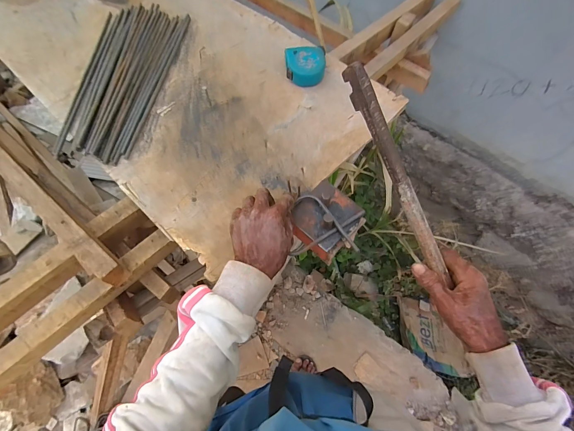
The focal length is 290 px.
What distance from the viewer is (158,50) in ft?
2.070

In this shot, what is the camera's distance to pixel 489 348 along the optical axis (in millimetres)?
336

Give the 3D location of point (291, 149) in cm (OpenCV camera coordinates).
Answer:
(0.9, -12.1, 53.1)

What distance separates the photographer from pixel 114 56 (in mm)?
608

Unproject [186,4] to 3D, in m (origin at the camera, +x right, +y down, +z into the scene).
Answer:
(-0.246, -0.514, 0.704)

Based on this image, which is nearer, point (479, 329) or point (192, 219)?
point (479, 329)

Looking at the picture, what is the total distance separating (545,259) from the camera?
1.204m

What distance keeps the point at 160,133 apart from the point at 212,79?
0.535 feet

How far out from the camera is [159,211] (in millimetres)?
483

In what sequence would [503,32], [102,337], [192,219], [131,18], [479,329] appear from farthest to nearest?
1. [503,32]
2. [131,18]
3. [102,337]
4. [192,219]
5. [479,329]

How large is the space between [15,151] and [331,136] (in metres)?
0.699

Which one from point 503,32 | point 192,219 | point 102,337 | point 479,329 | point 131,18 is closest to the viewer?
point 479,329

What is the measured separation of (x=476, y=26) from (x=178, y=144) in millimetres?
932

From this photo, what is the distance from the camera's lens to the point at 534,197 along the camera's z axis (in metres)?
1.137

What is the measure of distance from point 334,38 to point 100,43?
616 millimetres

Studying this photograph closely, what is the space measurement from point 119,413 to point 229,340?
0.122 metres

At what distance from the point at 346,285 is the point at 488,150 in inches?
42.06

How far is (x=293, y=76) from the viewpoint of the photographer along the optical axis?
1.883 feet

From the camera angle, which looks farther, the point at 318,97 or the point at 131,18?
the point at 131,18

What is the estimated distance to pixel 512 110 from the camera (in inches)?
38.35

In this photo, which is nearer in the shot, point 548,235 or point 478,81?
point 478,81

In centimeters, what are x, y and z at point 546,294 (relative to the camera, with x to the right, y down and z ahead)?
(113.7, 34.6, 126.5)

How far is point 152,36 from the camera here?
0.642 m
